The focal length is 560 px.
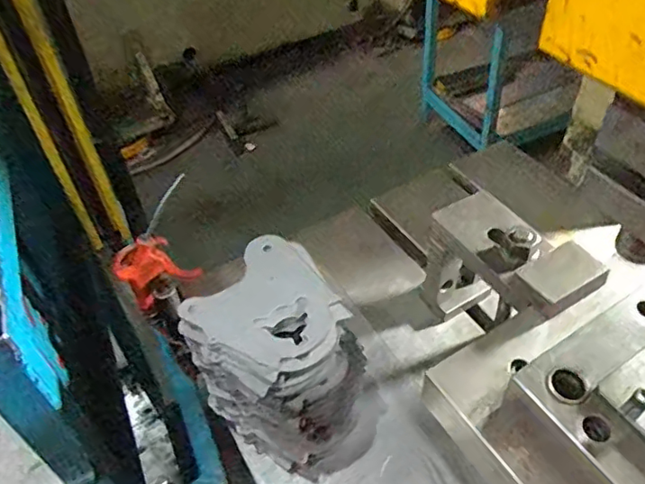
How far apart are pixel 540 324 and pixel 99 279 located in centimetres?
57.1

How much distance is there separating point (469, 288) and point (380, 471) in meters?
0.26

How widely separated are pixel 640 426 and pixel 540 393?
7.0 cm

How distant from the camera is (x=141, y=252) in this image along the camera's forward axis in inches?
27.37

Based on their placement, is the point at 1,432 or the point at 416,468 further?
the point at 1,432

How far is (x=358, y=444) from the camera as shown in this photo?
1.948 ft

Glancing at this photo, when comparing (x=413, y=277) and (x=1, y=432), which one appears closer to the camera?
(x=413, y=277)

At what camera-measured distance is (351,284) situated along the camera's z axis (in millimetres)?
774

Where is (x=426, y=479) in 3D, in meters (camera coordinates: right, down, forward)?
(0.105, 0.238, 0.560)

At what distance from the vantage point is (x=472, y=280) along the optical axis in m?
0.73

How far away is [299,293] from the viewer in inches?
21.44

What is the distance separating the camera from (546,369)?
1.384 ft

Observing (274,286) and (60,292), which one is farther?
(60,292)

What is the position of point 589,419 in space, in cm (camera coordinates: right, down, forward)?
(19.4, 12.9, 39.2)

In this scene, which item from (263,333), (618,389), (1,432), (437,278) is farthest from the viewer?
(1,432)

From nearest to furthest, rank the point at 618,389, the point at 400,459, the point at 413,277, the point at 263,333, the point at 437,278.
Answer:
the point at 618,389 < the point at 263,333 < the point at 400,459 < the point at 437,278 < the point at 413,277

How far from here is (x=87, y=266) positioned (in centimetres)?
75.8

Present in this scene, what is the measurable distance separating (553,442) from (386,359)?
28.8 cm

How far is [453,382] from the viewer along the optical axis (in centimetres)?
47.5

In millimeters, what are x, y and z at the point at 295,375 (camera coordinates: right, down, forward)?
(-22, 117, 496)

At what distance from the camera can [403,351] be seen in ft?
2.25

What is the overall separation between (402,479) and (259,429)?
153 millimetres

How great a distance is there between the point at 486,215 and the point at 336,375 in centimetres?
26.3
